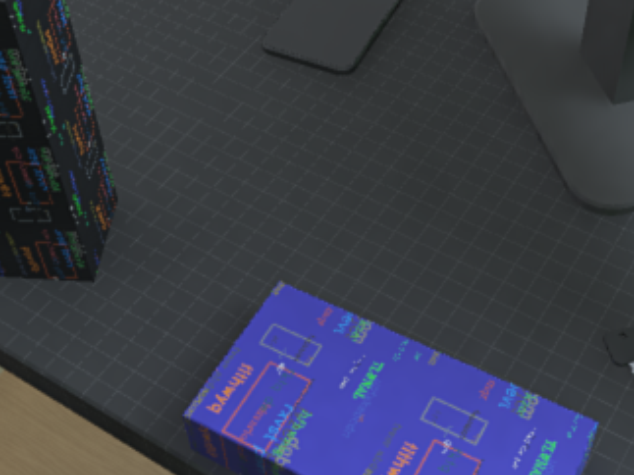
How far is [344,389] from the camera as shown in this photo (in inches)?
22.18

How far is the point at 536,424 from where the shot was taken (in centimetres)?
54.6

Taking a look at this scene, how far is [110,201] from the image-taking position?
2.240 feet

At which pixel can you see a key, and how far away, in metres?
[633, 358], 0.607 metres

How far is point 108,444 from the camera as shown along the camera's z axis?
4.661ft

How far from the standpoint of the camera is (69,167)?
1.967 feet

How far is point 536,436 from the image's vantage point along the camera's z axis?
542 millimetres

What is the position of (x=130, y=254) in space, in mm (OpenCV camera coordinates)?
(-113, 10, 671)

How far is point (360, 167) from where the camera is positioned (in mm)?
709

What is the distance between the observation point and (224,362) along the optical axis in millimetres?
576
